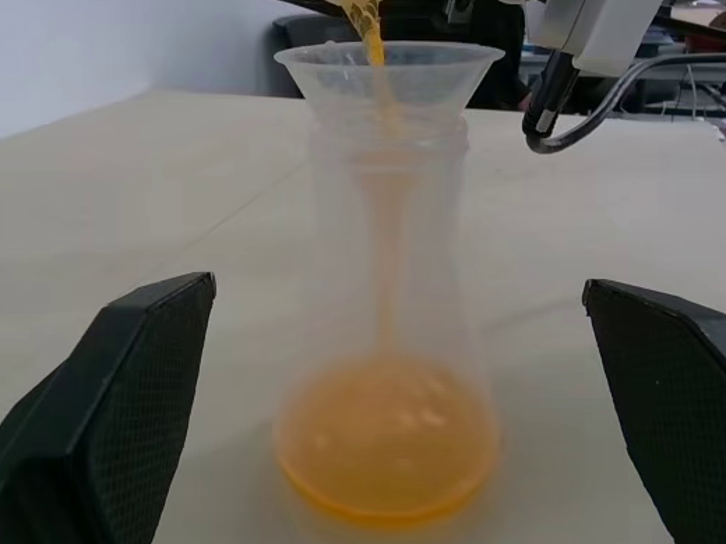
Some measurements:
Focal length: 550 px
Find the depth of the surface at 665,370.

Looks like 3.0 inches.

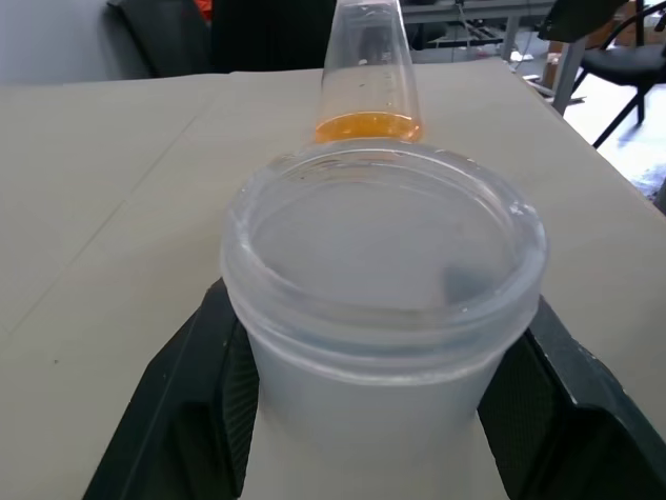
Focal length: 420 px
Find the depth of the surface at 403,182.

Looks like 3.3 inches.

